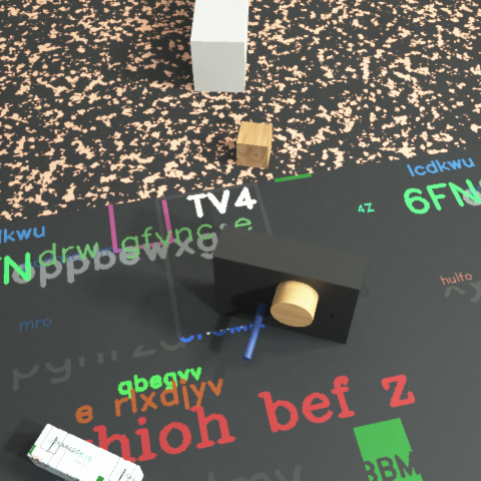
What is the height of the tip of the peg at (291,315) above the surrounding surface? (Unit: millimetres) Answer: 18
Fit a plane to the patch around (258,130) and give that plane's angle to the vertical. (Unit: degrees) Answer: 90
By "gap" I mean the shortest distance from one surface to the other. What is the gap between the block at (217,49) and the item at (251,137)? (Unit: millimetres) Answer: 74
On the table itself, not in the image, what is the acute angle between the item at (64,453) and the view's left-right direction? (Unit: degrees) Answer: 24
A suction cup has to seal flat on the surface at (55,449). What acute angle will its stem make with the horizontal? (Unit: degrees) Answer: 90
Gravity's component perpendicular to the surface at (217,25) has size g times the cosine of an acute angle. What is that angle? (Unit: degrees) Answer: 0
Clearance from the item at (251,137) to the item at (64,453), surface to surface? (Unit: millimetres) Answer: 286
